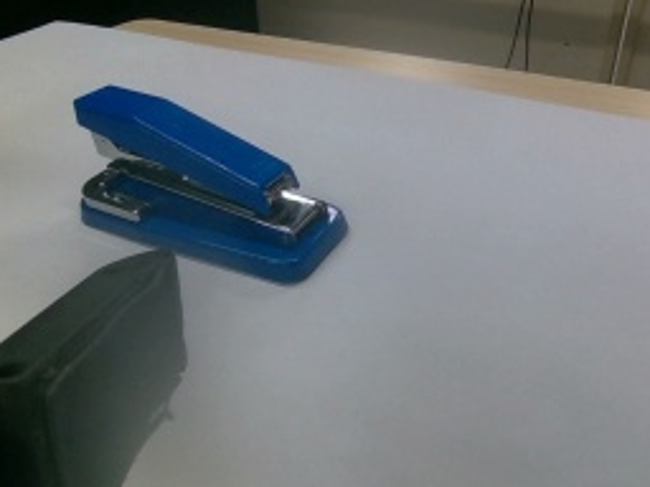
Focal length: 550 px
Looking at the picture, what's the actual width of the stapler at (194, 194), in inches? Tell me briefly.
The stapler at (194, 194): about 2.3 in.
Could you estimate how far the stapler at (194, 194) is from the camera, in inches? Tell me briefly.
Around 9.8 in.
